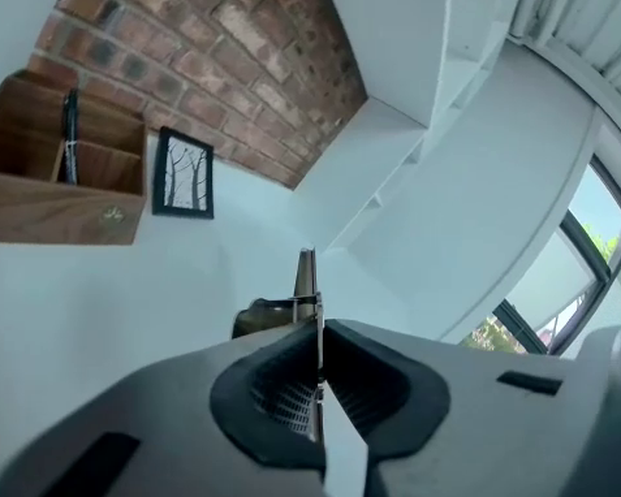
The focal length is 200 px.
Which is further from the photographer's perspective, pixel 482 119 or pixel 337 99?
pixel 482 119

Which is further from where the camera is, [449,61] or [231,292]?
[449,61]

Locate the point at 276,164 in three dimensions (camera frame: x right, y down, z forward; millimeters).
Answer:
(-117, -283, 623)

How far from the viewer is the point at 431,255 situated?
37.71 inches

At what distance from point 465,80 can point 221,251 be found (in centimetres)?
81.4

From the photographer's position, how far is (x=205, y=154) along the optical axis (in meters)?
0.333

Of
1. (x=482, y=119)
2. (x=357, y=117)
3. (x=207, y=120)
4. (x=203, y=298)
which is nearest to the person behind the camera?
(x=203, y=298)

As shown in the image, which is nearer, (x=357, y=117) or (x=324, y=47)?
(x=324, y=47)

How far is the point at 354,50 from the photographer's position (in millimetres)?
348

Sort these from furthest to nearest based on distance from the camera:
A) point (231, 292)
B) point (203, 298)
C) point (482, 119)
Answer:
point (482, 119), point (231, 292), point (203, 298)

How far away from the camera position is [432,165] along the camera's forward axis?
0.873 metres

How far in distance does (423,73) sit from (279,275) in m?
0.522

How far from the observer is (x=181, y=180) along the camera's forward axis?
0.292 metres

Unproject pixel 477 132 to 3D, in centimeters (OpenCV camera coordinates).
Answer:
(92.0, -61.7, 76.0)

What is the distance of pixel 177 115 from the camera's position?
302 millimetres

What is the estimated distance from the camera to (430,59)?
23.1 centimetres

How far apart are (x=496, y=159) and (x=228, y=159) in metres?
1.295

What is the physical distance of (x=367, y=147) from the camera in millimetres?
542

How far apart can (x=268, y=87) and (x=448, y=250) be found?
1084 millimetres

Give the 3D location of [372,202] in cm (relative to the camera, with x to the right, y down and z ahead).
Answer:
(26.8, -19.5, 80.0)

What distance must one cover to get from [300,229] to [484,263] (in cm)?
102.1

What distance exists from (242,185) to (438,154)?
0.995 meters

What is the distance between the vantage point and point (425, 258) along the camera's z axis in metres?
0.971
